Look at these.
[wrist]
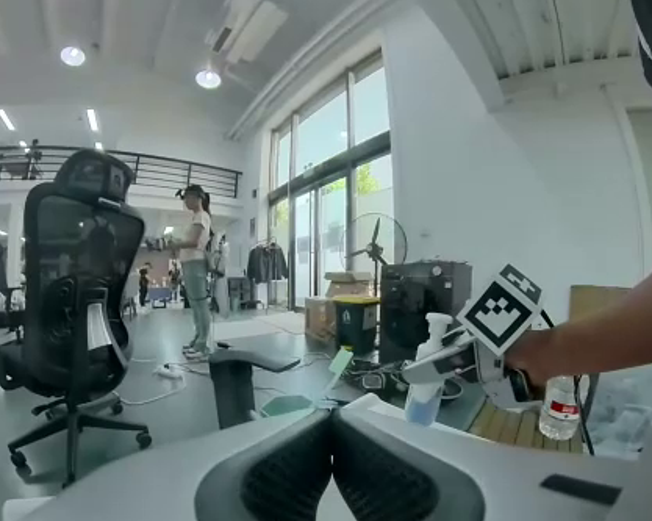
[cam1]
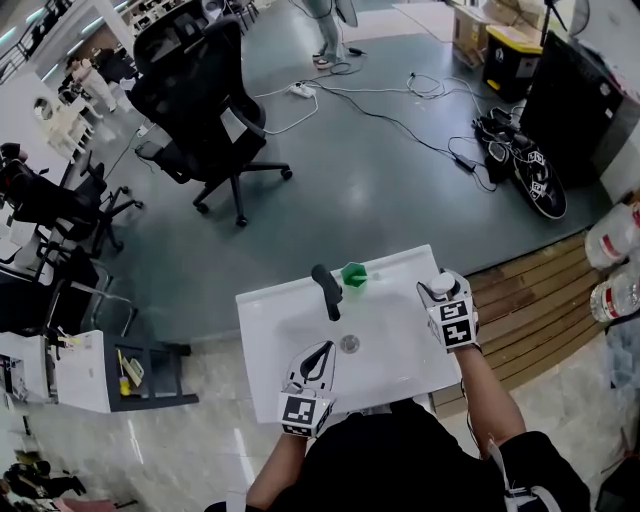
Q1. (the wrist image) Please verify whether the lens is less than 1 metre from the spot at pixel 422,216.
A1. no

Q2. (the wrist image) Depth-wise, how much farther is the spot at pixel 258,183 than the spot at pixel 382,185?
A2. about 2.47 metres

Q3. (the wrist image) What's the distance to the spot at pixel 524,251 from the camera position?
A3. about 1.78 metres

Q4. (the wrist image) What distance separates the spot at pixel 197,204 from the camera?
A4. about 2.28 metres

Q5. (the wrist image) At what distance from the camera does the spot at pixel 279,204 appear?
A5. about 5.81 metres

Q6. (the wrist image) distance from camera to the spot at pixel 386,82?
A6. about 3.03 metres

